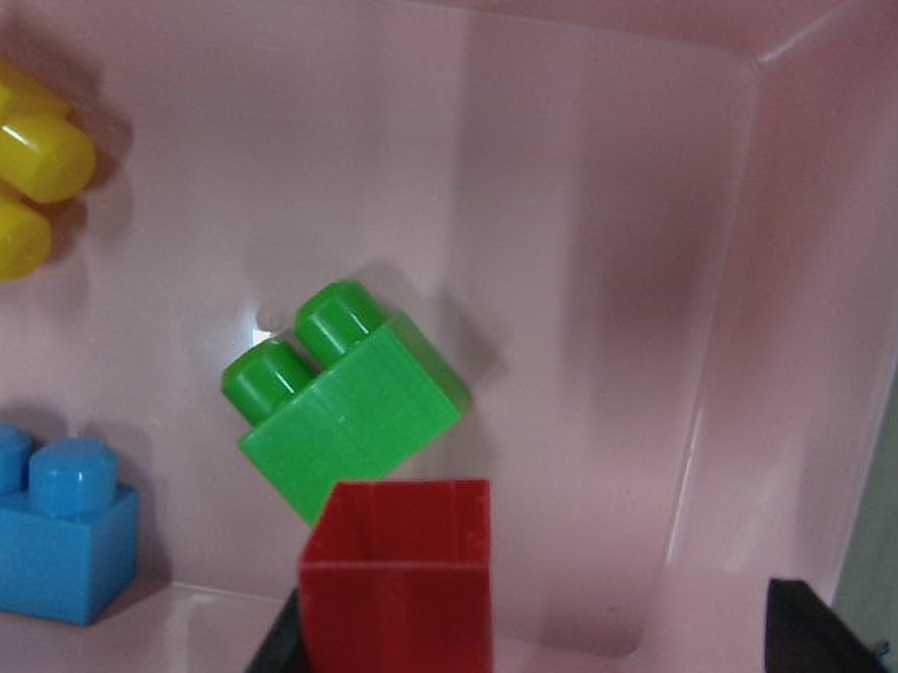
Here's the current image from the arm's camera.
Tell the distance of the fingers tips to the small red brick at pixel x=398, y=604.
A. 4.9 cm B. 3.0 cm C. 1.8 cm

A

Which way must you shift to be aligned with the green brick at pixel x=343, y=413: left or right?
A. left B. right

A

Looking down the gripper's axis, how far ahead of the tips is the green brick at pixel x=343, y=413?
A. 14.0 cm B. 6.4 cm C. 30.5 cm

B

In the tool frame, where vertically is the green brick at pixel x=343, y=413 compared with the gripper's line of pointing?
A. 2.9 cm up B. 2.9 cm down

A

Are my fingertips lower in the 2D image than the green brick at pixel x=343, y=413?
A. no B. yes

B

